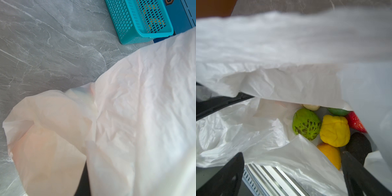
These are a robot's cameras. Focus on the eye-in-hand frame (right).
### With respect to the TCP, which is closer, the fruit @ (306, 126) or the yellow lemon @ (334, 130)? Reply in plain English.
From the fingertips, the nearer of the fruit @ (306, 126) and the yellow lemon @ (334, 130) is the fruit.

